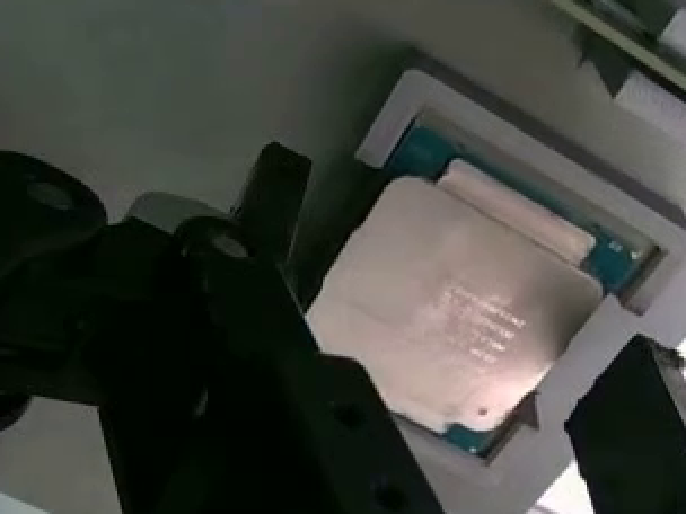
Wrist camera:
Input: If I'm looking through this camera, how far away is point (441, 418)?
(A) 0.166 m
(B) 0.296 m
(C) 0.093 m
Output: A
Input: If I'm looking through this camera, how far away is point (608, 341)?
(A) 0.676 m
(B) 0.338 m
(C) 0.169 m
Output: C
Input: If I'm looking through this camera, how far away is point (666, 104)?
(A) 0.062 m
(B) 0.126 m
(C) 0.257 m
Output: B
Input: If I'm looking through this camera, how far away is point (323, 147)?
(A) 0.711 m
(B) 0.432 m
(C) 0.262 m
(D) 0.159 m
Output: D
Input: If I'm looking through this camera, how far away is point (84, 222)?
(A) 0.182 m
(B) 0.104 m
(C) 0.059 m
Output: B
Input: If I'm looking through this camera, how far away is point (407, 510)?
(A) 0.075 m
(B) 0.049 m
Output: A
